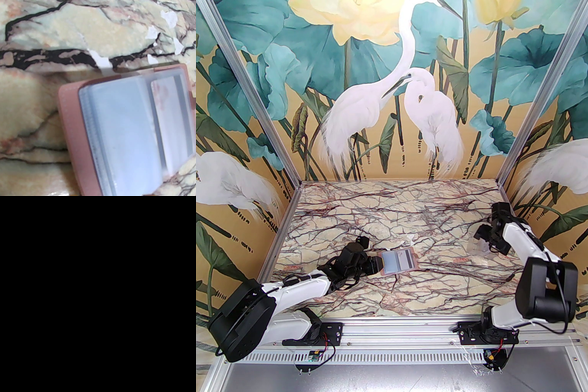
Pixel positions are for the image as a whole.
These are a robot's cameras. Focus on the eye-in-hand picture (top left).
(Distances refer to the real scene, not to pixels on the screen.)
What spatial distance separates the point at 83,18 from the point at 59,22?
22mm

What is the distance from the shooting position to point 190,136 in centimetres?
19.8

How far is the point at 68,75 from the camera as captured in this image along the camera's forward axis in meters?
0.137

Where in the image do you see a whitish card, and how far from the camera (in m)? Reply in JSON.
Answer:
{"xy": [169, 113], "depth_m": 0.174}

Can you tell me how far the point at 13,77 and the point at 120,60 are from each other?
0.296 feet

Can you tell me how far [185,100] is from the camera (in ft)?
0.648

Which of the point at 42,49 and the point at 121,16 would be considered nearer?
the point at 42,49

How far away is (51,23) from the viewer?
5.20 inches

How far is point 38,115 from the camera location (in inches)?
4.83

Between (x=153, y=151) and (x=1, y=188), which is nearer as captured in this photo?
(x=1, y=188)

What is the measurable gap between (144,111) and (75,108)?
0.059 metres

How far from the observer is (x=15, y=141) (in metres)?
0.112

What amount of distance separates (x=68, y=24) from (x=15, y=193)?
0.411 feet

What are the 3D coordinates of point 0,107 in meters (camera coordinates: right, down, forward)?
(-0.060, 0.005, 0.109)

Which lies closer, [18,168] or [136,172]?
[18,168]

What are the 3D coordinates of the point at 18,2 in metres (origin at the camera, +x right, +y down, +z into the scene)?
(-0.058, -0.068, 0.118)

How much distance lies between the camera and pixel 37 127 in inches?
4.79

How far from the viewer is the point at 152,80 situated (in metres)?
0.168
